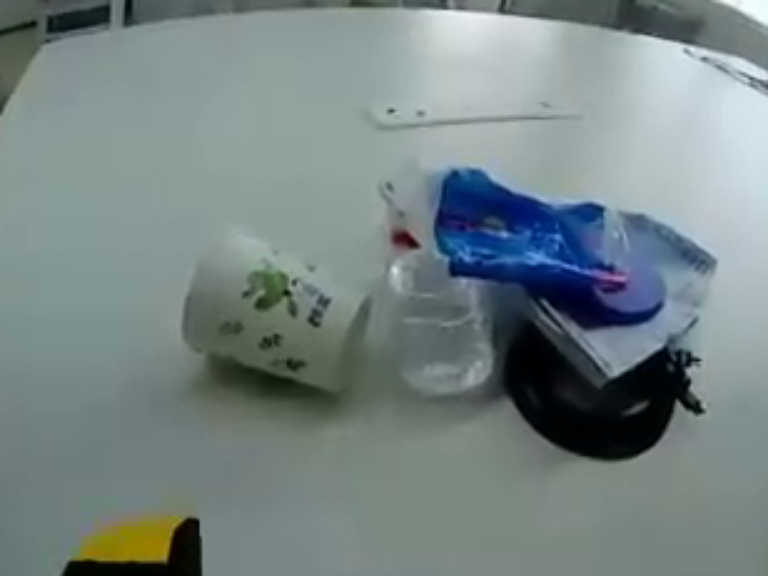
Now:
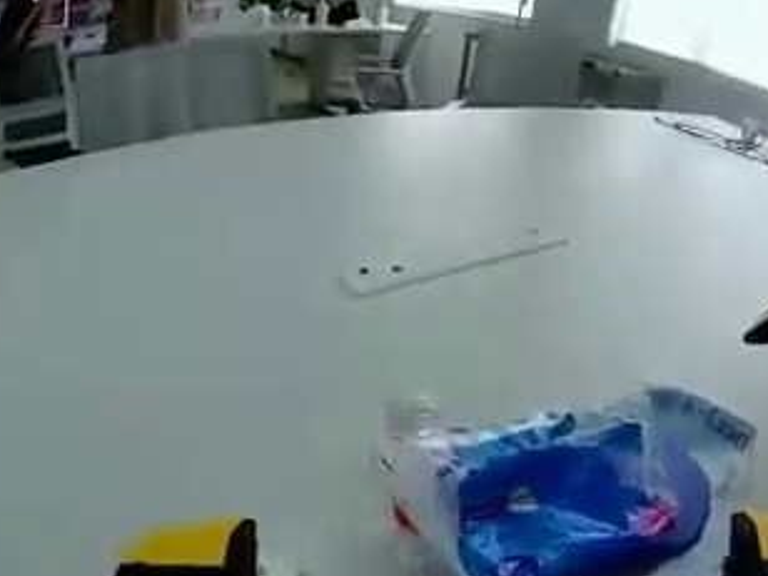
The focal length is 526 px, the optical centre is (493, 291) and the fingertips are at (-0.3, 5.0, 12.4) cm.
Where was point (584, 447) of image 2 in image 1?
[552, 209]
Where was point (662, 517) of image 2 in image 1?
[614, 277]
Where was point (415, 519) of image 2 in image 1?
[407, 227]
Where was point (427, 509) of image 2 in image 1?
[416, 207]
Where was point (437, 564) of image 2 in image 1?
[418, 270]
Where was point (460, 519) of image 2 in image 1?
[438, 212]
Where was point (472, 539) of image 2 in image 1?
[447, 236]
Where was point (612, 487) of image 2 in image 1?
[574, 248]
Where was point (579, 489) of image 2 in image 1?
[545, 239]
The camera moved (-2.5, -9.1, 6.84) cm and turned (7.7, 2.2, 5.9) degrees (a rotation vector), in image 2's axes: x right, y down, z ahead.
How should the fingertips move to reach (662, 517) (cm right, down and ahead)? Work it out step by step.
Same point in image 1: (614, 277)
Lens distortion: too large to triangulate
Estimated depth ≈ 24.6 cm
Right of the camera ≈ 8.8 cm
Down from the camera ≈ 11.8 cm
Offset = (right, down, depth) − fingertips = (8.8, 11.8, 24.6) − (-0.3, 5.0, 12.4) = (9.1, 6.8, 12.2) cm
Is that point where the fingertips would close? no
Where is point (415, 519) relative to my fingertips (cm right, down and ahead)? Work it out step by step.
Same point in image 1: (407, 227)
Lens distortion: too large to triangulate
Estimated depth ≈ 20.5 cm
Right of the camera ≈ -3.3 cm
Down from the camera ≈ 9.6 cm
Offset = (right, down, depth) − fingertips = (-3.3, 9.6, 20.5) − (-0.3, 5.0, 12.4) = (-3.0, 4.6, 8.1) cm
Is that point where the fingertips would close? no
